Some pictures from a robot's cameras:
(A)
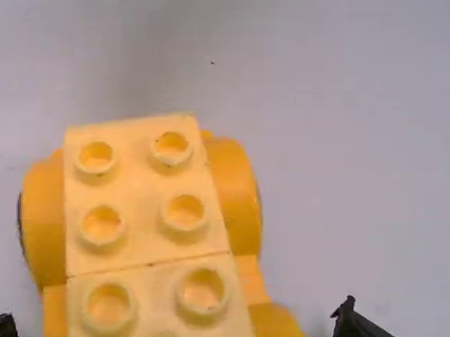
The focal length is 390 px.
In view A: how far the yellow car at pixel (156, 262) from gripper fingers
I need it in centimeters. 3
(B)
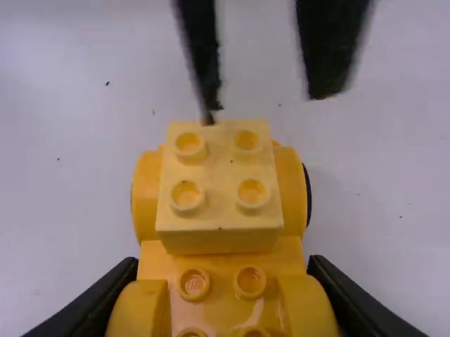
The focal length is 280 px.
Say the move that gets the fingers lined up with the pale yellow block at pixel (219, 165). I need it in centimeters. 0 to the left, 4 up
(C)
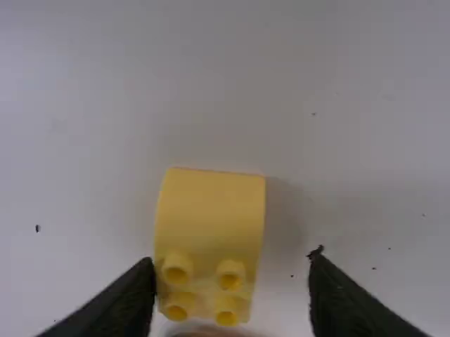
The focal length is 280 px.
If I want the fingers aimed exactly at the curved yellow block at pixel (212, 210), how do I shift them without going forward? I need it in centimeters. 1 to the left, 3 up
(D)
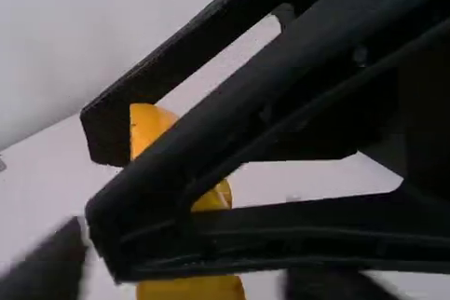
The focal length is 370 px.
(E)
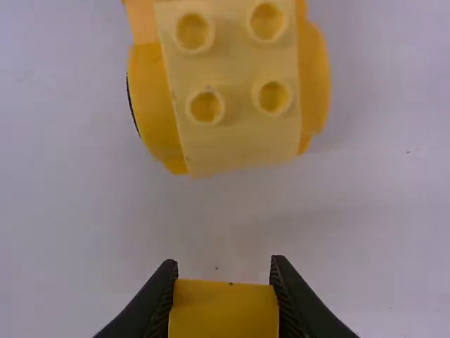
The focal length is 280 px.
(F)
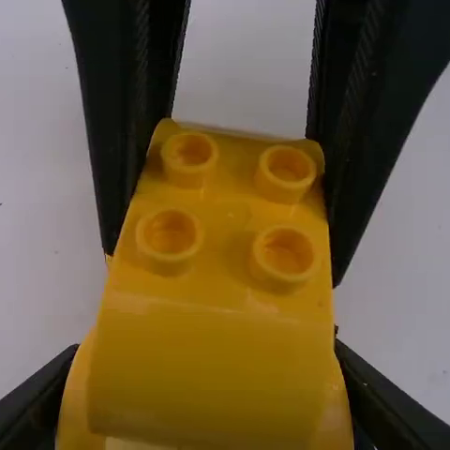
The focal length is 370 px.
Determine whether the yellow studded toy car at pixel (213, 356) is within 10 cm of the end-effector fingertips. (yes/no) yes
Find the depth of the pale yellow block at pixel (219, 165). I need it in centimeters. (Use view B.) 8
